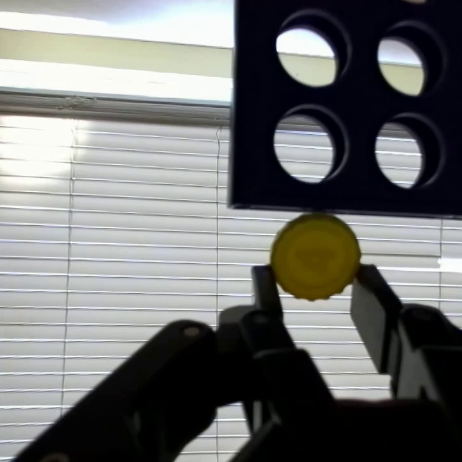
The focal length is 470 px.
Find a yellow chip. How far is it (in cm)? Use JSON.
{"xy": [315, 253], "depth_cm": 15.8}
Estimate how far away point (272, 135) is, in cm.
15.3
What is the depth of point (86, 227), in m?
0.61
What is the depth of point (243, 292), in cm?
63.7
